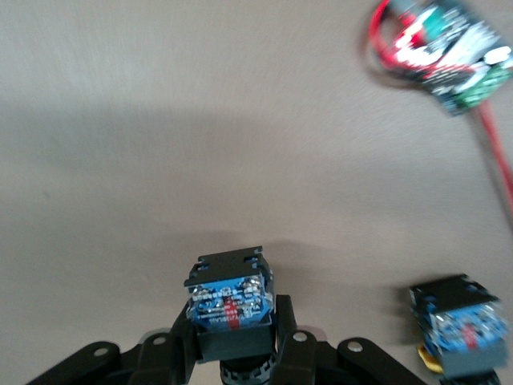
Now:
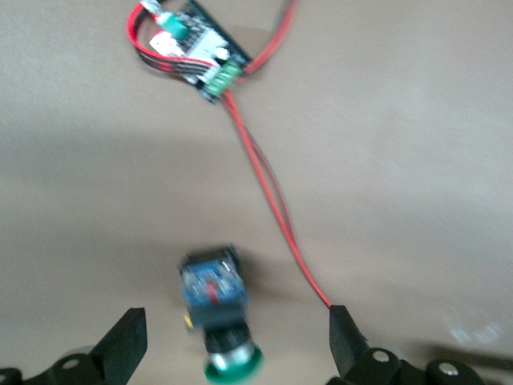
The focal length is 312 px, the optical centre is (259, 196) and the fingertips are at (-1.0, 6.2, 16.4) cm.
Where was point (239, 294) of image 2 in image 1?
[501, 339]
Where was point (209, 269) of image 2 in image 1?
[470, 312]
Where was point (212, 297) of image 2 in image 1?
[470, 342]
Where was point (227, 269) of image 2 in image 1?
[492, 313]
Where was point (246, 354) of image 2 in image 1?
out of view
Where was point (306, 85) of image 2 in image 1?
out of view
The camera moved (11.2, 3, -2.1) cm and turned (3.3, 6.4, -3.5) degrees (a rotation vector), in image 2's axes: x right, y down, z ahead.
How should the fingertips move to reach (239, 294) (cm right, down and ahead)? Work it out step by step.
Match in image 1: (501, 339)
Lens distortion: small
With the camera's turn undone = (501, 339) rotated by (-3.3, -6.4, 3.5) degrees = (446, 363)
Shift in x = 446 - 239 = 207 px
Pixels from centre = 446 - 259 = 187 px
Depth = (focal length * move right - pixels from centre * move ahead) / shift = (312 * 11.2 - 187 * (-2.1)) / 207 = (3494.4 - (-392.7)) / 207 = 3887.1 / 207 = 18.8 cm
Right of the camera = (x - centre x) * depth / focal length = (239 - 259) * 18.8 / 312 = -1.2 cm
Down from the camera = (y - centre y) * depth / focal length = (294 - 196) * 18.8 / 312 = 5.9 cm
From the fingertips = (right, down, depth) - fingertips = (-1.2, 5.9, 18.8) - (-1.0, 6.2, 16.4) = (-0.2, -0.3, 2.4) cm
If I closed now, would that point be between the fingertips? no
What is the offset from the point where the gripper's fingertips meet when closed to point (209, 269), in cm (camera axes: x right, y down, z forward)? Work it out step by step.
Match in image 1: (470, 312)
Lens distortion: small
With the camera's turn undone = (470, 312) rotated by (-3.3, -6.4, 3.5) degrees = (419, 336)
Shift in x = 419 - 209 = 210 px
Pixels from centre = 419 - 259 = 160 px
Depth = (focal length * move right - pixels from centre * move ahead) / shift = (312 * 11.2 - 160 * (-2.1)) / 210 = (3494.4 - (-336)) / 210 = 3830.4 / 210 = 18.2 cm
Right of the camera = (x - centre x) * depth / focal length = (209 - 259) * 18.2 / 312 = -2.9 cm
Down from the camera = (y - centre y) * depth / focal length = (269 - 196) * 18.2 / 312 = 4.3 cm
From the fingertips = (right, down, depth) - fingertips = (-2.9, 4.3, 18.2) - (-1.0, 6.2, 16.4) = (-1.9, -1.9, 1.8) cm
If I closed now, would that point be between the fingertips? no
